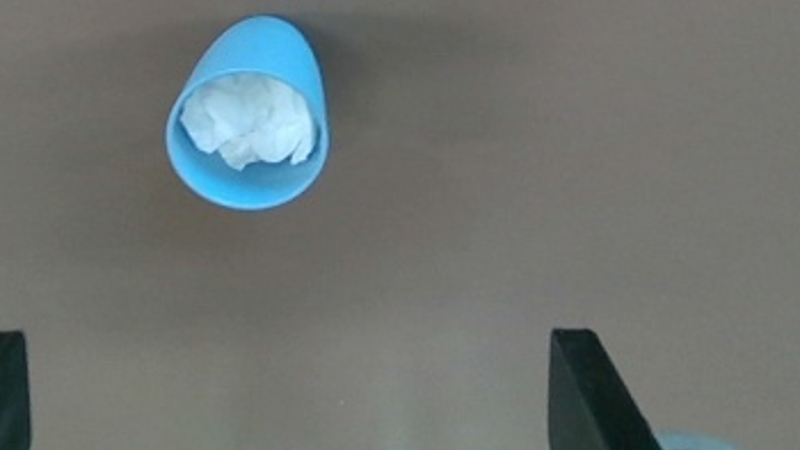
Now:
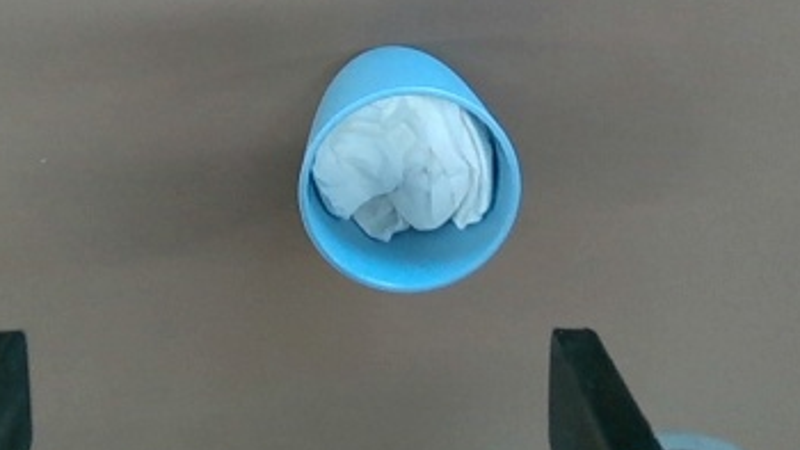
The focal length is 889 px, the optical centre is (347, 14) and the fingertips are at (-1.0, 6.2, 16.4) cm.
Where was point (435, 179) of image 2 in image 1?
[278, 126]
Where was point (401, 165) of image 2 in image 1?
[252, 115]
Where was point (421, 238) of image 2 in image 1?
[269, 167]
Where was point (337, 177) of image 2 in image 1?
[204, 122]
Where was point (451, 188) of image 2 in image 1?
[289, 134]
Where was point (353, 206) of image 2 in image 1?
[217, 143]
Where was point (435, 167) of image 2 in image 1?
[277, 119]
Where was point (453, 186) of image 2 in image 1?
[291, 133]
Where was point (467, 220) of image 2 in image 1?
[300, 158]
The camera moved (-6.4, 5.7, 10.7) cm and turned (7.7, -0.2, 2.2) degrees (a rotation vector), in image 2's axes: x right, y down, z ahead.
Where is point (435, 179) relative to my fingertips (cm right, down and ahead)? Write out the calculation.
In image 1: (278, 126)
Lens distortion: small
Without the rotation = (278, 126) rotated by (-7.7, 0.2, -2.2) degrees = (286, 253)
Shift in x = 286 − 435 = -149 px
Pixels from centre = 286 − 347 = -61 px
Depth = (focal length × move right − pixels from centre × move ahead) ÷ shift = (889 × (-6.4) − (-61) × 10.7) ÷ (-149) = (-5689.6 − (-652.7)) ÷ (-149) = -5036.9 ÷ (-149) = 33.8 cm
Right of the camera = (x − centre x) × depth ÷ focal length = (435 − 347) × 33.8 ÷ 889 = 3.3 cm
Down from the camera = (y − centre y) × depth ÷ focal length = (179 − 14) × 33.8 ÷ 889 = 6.3 cm
From the fingertips = (right, down, depth) − fingertips = (3.3, 6.3, 33.8) − (-1.0, 6.2, 16.4) = (4.3, 0.1, 17.4) cm
Between the fingers? no
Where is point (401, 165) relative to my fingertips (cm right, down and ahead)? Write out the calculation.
In image 1: (252, 115)
Lens distortion: small
Without the rotation = (252, 115) rotated by (-7.7, 0.2, -2.2) degrees = (259, 242)
Shift in x = 259 − 401 = -142 px
Pixels from centre = 259 − 347 = -88 px
Depth = (focal length × move right − pixels from centre × move ahead) ÷ shift = (889 × (-6.4) − (-88) × 10.7) ÷ (-142) = (-5689.6 − (-941.6)) ÷ (-142) = -4748 ÷ (-142) = 33.4 cm
Right of the camera = (x − centre x) × depth ÷ focal length = (401 − 347) × 33.4 ÷ 889 = 2.0 cm
Down from the camera = (y − centre y) × depth ÷ focal length = (165 − 14) × 33.4 ÷ 889 = 5.7 cm
From the fingertips = (right, down, depth) − fingertips = (2.0, 5.7, 33.4) − (-1.0, 6.2, 16.4) = (3.0, -0.5, 17.0) cm
Between the fingers? no
